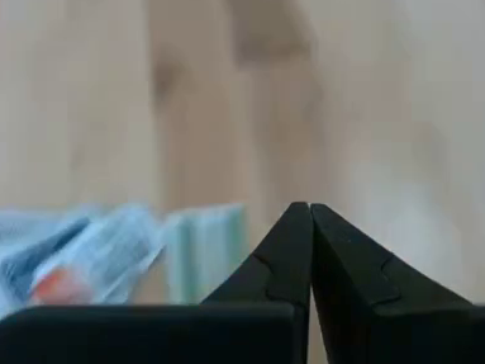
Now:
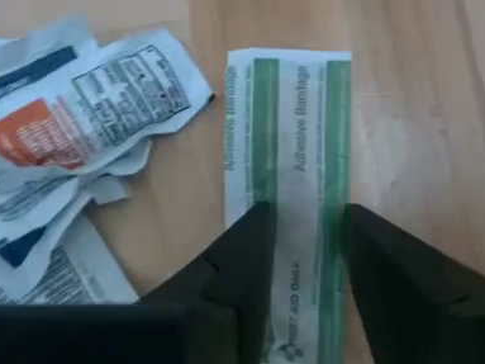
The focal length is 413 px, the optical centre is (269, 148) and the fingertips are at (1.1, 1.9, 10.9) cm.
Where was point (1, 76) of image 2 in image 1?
[41, 242]
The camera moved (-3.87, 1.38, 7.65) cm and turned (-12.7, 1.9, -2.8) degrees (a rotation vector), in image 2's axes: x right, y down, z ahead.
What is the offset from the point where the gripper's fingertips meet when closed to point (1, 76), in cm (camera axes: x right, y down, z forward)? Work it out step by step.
In image 1: (41, 242)
Lens distortion: small
Without the rotation = (41, 242) rotated by (12.7, -1.9, 2.8) degrees = (26, 138)
Disparity in y = 138 - 76 = 62 px
Pixels from centre = 138 - 148 = -10 px
Depth = (focal length * move down - pixels from centre * move ahead) / disparity = (413 * 1.38 - (-10) * 7.65) / 62 = (569.94 - (-76.5)) / 62 = 646.44 / 62 = 10.4 cm
Right of the camera = (x - centre x) * depth / focal length = (1 - 269) * 10.4 / 413 = -6.7 cm
Down from the camera = (y - centre y) * depth / focal length = (76 - 148) * 10.4 / 413 = -1.8 cm
From the fingertips = (right, down, depth) - fingertips = (-6.7, -1.8, 10.4) - (1.1, 1.9, 10.9) = (-7.8, -3.7, -0.5) cm
Would closing now pinch that exact spot? no
